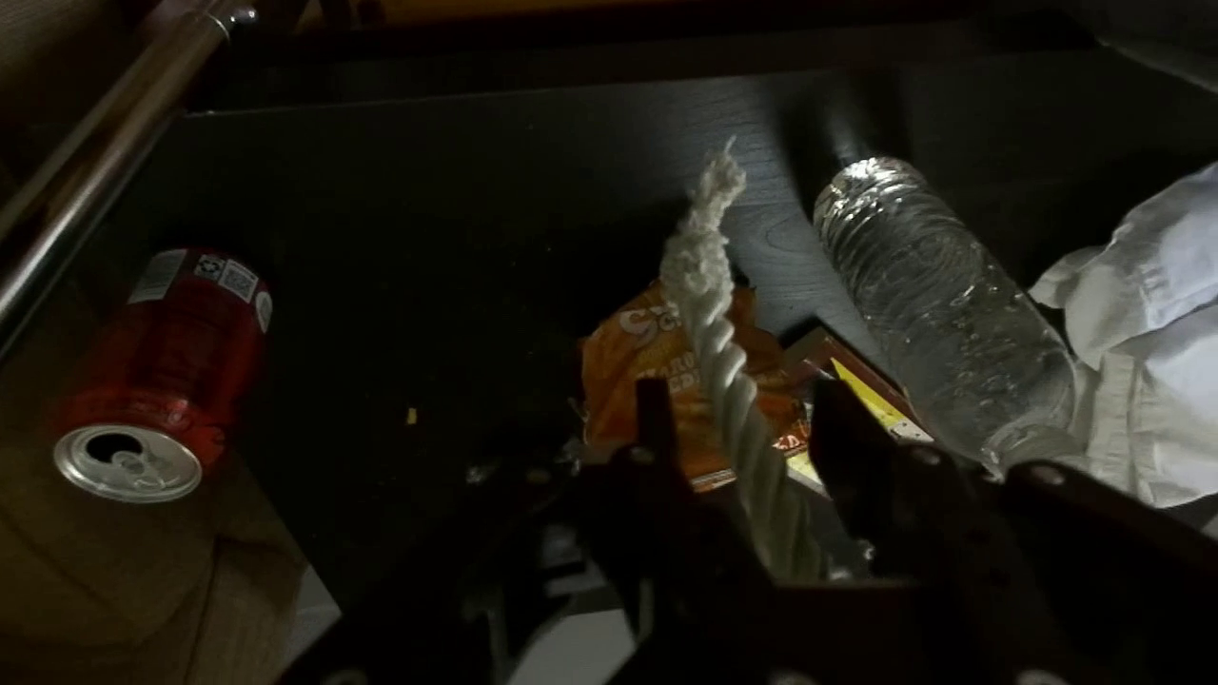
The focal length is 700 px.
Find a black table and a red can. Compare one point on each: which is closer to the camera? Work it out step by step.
Black table: pixel (409, 219), depth ≈ 37.0 cm
Red can: pixel (172, 353), depth ≈ 30.7 cm
Compare the depths: 30.7 < 37.0
Closer: red can
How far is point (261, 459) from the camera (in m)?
0.49
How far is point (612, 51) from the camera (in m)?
0.36
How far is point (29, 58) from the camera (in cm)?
49.6
